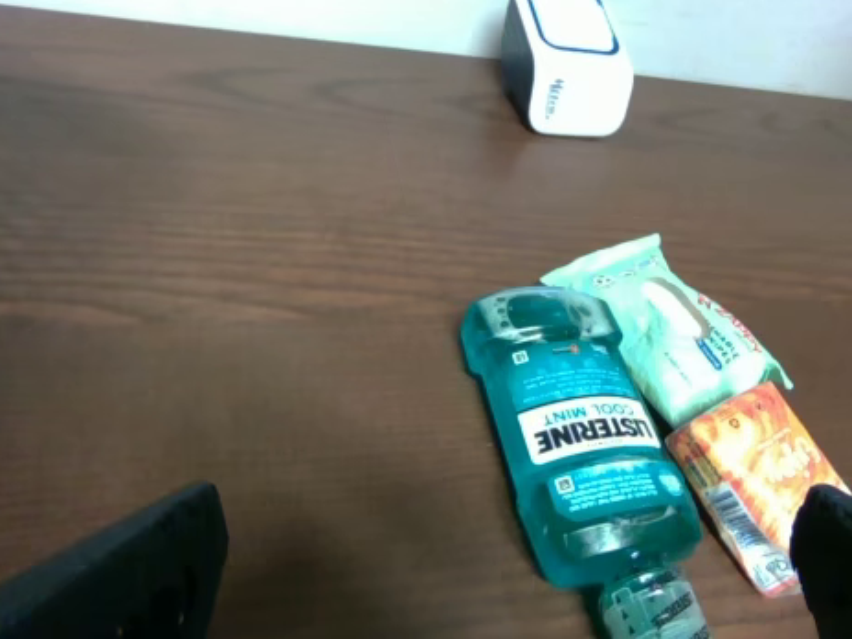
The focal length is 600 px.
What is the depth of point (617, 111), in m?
0.489
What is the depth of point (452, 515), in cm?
23.7
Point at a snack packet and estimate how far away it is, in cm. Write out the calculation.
Location: (751, 461)
Opposite edges: (716, 525), (822, 452)
Size in pixels = √((822 − 716)² + (525 − 452)²) = 129 px
Actual size ≈ 5.3 cm
Distance = focal length × actual size ÷ size in pixels = 600 × 5.3 ÷ 129 = 24.7 cm
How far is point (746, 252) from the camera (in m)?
0.427
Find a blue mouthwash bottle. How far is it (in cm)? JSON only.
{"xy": [605, 502], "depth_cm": 21.2}
